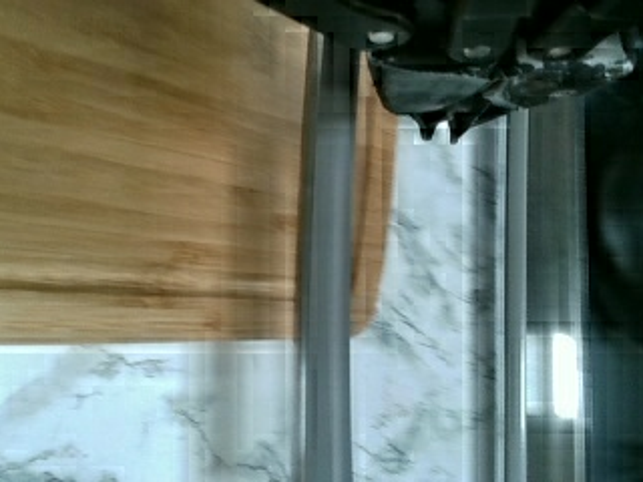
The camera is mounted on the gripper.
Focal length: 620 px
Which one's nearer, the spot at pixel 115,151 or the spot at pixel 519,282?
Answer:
The spot at pixel 115,151
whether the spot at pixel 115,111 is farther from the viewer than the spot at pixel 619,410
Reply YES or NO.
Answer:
NO
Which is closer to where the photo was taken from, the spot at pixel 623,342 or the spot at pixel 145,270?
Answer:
The spot at pixel 145,270
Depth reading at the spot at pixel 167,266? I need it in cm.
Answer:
20.1 cm
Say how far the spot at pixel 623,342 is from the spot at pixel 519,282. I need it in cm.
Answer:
8.0 cm
